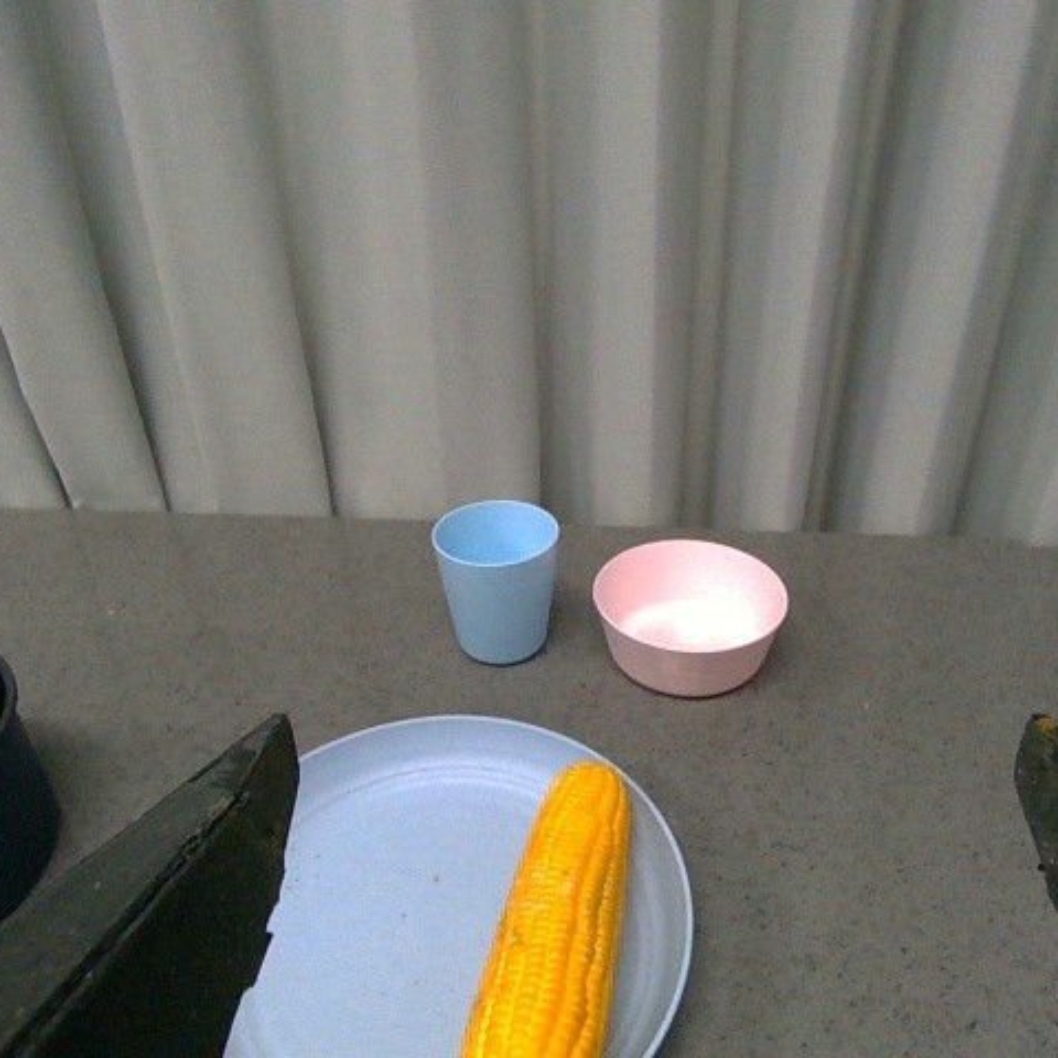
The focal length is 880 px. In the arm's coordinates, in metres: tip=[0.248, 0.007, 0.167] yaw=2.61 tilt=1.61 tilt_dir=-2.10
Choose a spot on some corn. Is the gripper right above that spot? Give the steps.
Corn: pixel (556, 902)
Where the gripper would land: below the picture
Offset right in the picture ~ -0.020 m
Offset up in the picture ~ 0.160 m
Picture right, in the arm's axes = (cos(yaw), sin(yaw)) = (cos(2.61), sin(2.61)) = (-0.862, 0.507)
Picture up, in the arm's axes = (-sin(yaw), cos(yaw)) = (-0.507, -0.862)
Move = offset right * picture right + offset up * picture up = -0.020 * (-0.862, 0.507) + 0.160 * (-0.507, -0.862) = (-0.064, -0.148) m
New position = tip + move = (0.248, 0.007) + (-0.064, -0.148) = (0.184, -0.141) m
Distance to move = sqrt((-0.064)**2 + (-0.148)**2) = 0.161 m
Lined up (within 0.02 m)? 0.161 >= 0.02, so no
